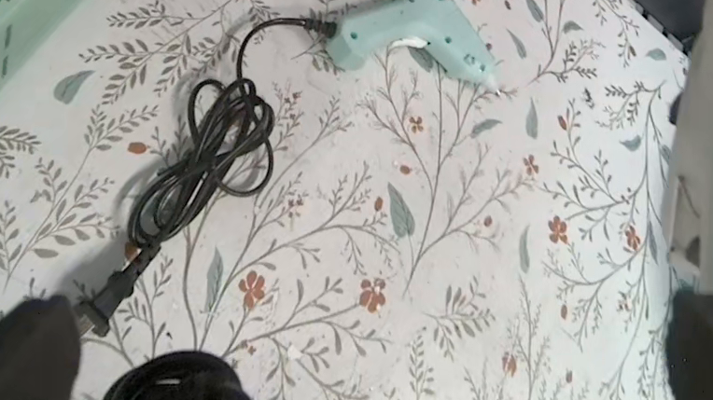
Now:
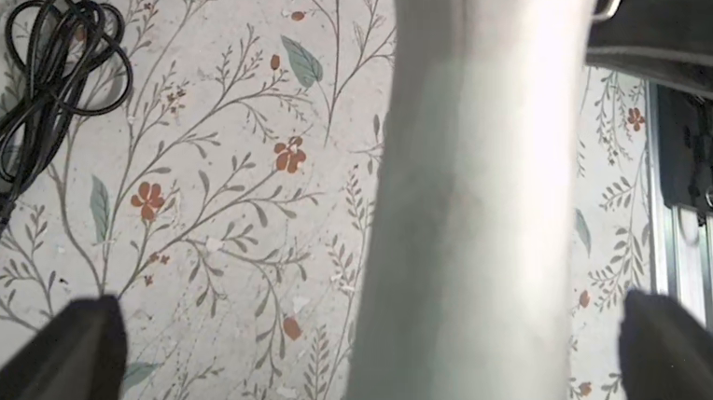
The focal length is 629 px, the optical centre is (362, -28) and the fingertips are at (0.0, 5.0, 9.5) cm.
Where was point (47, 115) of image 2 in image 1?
[202, 181]
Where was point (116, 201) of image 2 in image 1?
[227, 279]
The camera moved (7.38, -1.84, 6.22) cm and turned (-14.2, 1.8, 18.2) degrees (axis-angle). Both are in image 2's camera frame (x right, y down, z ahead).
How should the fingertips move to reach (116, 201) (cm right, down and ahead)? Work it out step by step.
Same point in image 1: (227, 279)
Lens distortion: small
Without the rotation = (227, 279) rotated by (14.2, -1.8, -18.2) degrees = (290, 133)
Parallax in x = 290 − 116 = 174 px
Pixels from centre = 290 − 362 = -72 px
Depth = (focal length × move right − pixels from centre × move ahead) / parallax = (629 × 7.38 − (-72) × 6.22) / 174 = (4642.02 − (-447.84)) / 174 = 5089.86 / 174 = 29.3 cm
Right of the camera ≈ -11.5 cm
Down from the camera ≈ 10.0 cm
From the fingertips = (right, down, depth) − fingertips = (-11.5, 10.0, 29.3) − (0.0, 5.0, 9.5) = (-11.5, 5.0, 19.8) cm
Would closing now pinch that exact spot? no
